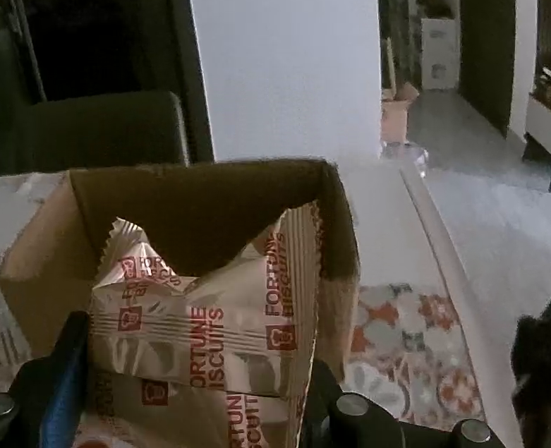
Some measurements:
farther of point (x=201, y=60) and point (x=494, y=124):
point (x=494, y=124)
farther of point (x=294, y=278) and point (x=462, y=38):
point (x=462, y=38)
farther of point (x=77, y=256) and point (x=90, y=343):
point (x=77, y=256)
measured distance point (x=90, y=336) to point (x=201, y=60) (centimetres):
136
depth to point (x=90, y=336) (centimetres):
9
